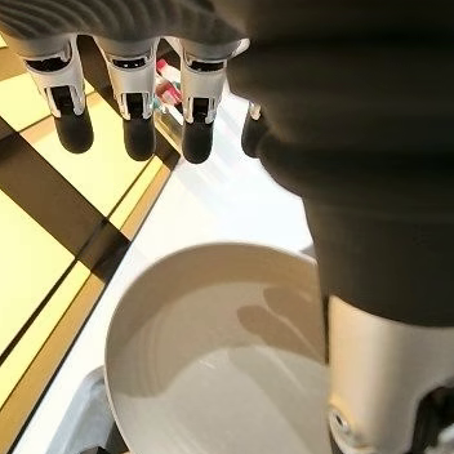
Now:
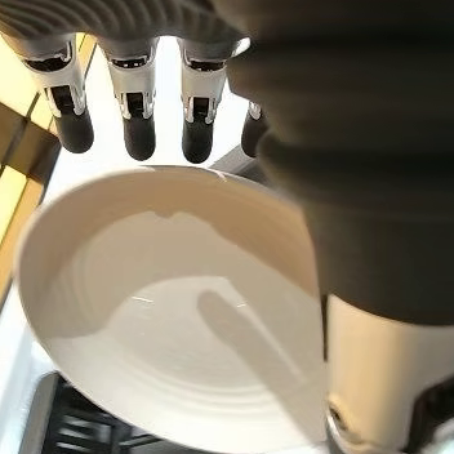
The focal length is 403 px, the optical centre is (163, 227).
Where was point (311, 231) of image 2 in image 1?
on the gripper
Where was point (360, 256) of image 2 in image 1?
on the gripper
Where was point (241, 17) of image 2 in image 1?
on the gripper
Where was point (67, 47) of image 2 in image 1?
on the gripper
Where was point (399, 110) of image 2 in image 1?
on the gripper
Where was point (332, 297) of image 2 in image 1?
on the gripper
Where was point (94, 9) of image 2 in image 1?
on the gripper
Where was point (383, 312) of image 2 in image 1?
on the gripper
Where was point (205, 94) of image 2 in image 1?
on the gripper
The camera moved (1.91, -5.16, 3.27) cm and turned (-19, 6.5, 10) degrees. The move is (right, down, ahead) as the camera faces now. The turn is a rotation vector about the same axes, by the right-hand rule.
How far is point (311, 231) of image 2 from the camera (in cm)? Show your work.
Match in image 1: it moves with the camera, so can't triangulate
Depth ≈ 6.7 cm
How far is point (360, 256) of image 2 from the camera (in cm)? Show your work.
Match in image 1: it moves with the camera, so can't triangulate
Depth ≈ 6.0 cm
